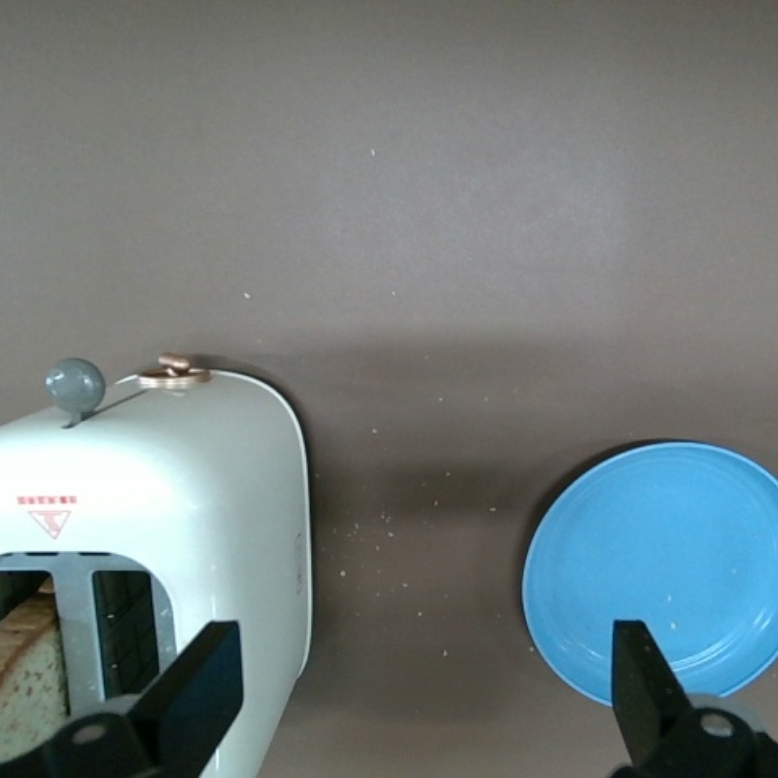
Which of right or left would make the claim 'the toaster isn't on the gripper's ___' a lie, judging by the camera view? left
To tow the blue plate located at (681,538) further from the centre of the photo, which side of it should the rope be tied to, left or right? right
